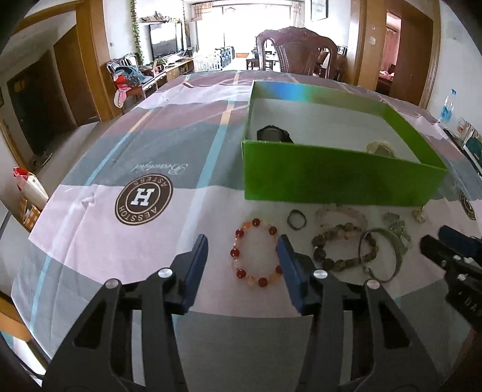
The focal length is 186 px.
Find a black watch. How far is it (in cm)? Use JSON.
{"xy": [273, 134], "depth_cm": 24.0}
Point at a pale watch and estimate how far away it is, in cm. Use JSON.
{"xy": [379, 148], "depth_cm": 21.7}
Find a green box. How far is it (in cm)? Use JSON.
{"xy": [331, 177], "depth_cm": 16.0}
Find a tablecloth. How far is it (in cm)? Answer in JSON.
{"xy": [120, 144], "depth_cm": 29.6}
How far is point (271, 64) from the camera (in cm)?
290.0
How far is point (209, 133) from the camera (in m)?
0.30
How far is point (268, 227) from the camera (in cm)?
17.6
